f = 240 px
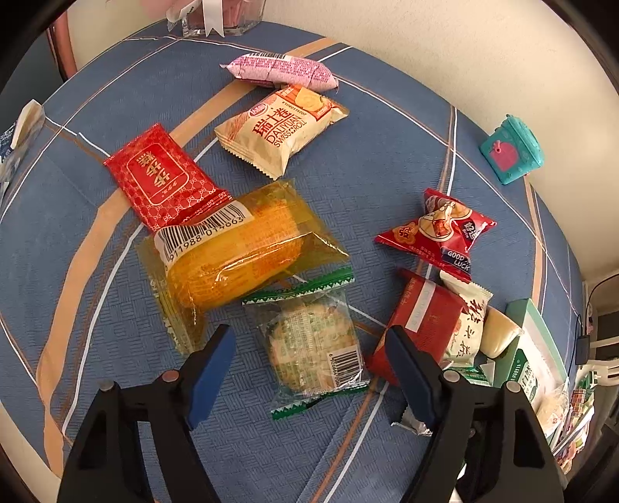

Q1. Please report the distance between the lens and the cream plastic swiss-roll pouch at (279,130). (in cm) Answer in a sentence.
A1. It's roughly 13 centimetres from the lens.

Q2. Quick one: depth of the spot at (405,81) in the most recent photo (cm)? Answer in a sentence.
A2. Its depth is about 25 centimetres.

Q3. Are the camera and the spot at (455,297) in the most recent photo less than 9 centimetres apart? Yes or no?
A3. no

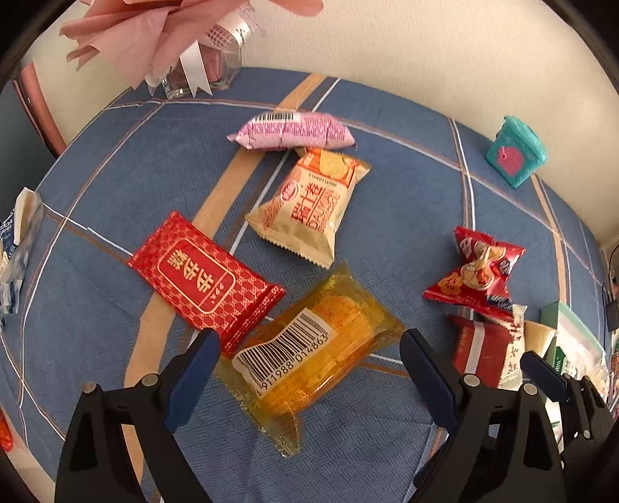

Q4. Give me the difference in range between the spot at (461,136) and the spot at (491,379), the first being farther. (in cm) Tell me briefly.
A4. 15 centimetres behind.

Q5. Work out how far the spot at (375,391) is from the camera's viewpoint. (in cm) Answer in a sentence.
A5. The spot at (375,391) sits about 14 centimetres away.

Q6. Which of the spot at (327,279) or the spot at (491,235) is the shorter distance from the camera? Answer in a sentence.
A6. It looks like the spot at (327,279) is nearer.

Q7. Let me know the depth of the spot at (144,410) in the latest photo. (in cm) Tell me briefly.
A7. 5 centimetres, roughly.

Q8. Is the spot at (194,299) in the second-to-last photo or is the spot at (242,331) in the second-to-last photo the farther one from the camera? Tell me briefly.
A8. the spot at (242,331) in the second-to-last photo

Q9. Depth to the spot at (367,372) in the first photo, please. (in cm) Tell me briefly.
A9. 13 centimetres or so.

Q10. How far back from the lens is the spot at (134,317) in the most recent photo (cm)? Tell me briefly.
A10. Roughly 14 centimetres from the viewpoint.

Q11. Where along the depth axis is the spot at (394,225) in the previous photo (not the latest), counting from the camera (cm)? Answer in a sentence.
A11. The camera is 17 centimetres from the spot at (394,225) in the previous photo (not the latest).

